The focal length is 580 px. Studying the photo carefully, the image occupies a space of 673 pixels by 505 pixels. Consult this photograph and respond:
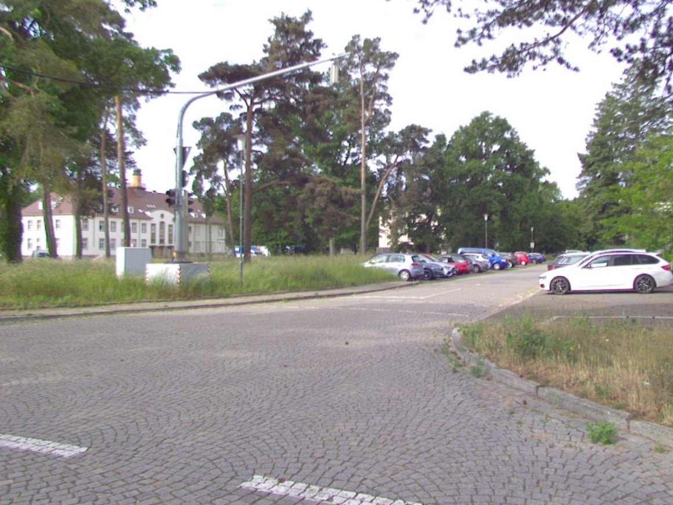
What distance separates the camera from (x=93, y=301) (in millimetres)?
17268

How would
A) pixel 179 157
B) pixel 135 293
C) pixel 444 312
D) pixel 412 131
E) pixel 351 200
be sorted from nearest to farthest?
pixel 444 312 < pixel 135 293 < pixel 179 157 < pixel 351 200 < pixel 412 131

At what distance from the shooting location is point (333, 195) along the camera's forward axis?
33.1 meters

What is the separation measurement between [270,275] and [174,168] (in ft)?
18.0

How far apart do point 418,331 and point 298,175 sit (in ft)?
73.1

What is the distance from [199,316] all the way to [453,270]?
2250 centimetres

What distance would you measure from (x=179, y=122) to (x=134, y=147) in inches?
1561

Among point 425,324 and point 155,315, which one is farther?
point 155,315

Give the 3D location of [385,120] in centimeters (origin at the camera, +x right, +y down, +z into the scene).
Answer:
(515, -1338, 5947)

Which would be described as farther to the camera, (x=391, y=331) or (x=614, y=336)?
(x=391, y=331)

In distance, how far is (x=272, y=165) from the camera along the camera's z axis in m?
31.6

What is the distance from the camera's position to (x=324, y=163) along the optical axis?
78744 mm

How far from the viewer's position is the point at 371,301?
19206 mm

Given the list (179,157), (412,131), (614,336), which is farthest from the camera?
(412,131)

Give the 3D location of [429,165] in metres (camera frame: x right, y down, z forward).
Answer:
(12.92, -11.68, 78.10)

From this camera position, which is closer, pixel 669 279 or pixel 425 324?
pixel 425 324

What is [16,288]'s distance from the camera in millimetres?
16669

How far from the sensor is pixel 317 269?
2368 centimetres

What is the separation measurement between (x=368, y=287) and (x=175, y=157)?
1022cm

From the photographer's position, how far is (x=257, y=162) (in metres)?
36.9

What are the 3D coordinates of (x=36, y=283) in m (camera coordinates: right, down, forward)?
(-8.36, 0.82, 17.10)

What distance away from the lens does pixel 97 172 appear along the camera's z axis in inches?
2700

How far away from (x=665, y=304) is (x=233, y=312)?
12.0 metres
